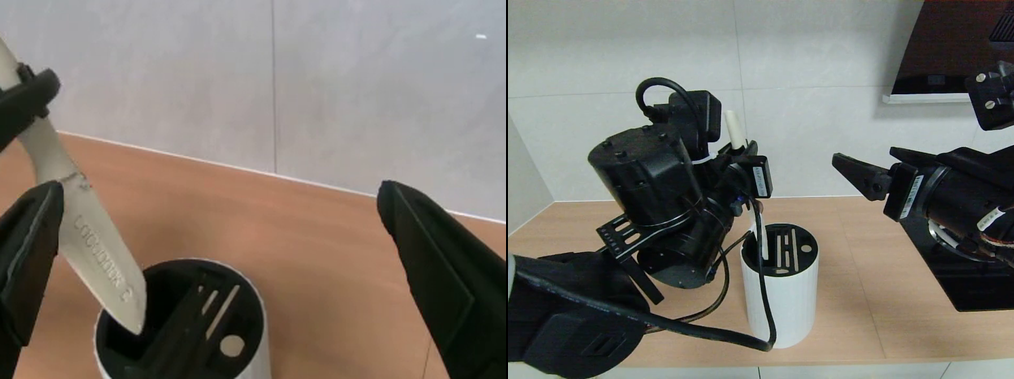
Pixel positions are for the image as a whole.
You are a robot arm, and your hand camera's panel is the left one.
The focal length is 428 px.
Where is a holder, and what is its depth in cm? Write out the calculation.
Pixel: (194, 372)
Opposite edges: (94, 341), (269, 341)
Span in the image = 269 - 94 = 175 px
True span ~ 14.6 cm
Distance from the camera = focal length * true span / span in the image = 428 * 14.6 / 175 = 35.7 cm
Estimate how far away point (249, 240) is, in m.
0.741
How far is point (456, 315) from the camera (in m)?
0.087
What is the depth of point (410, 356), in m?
0.529
